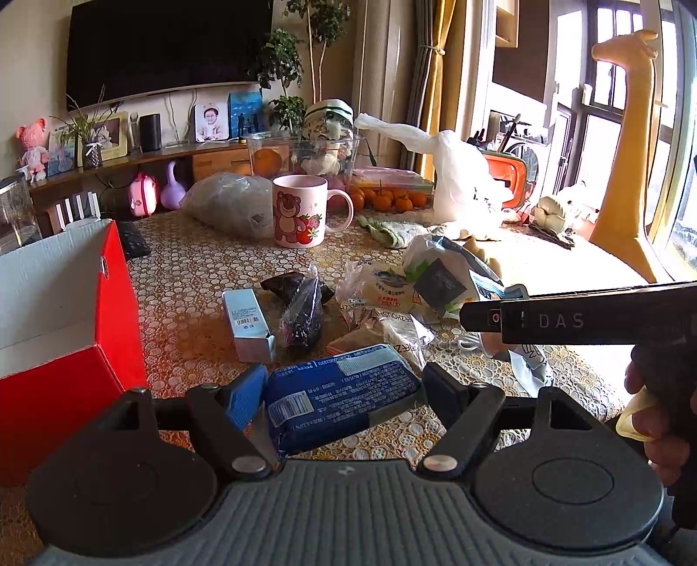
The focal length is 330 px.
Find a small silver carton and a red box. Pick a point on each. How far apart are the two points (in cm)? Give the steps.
Small silver carton: at (248, 325), depth ≈ 27.4 cm
Red box: at (65, 331), depth ≈ 27.0 cm
Difference across the image ≈ 23.7 cm
Depth difference = 27.4 − 27.0 = 0.4 cm
Total distance = √(difference across the image² + depth difference²) = √(23.7² + 0.4²) = 23.7 cm
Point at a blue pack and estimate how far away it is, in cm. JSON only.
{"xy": [340, 401], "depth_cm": 13.3}
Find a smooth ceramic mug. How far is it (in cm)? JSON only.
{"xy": [301, 211], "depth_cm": 44.6}
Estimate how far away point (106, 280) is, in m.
0.192
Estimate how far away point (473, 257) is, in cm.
30.0
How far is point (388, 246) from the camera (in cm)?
49.5
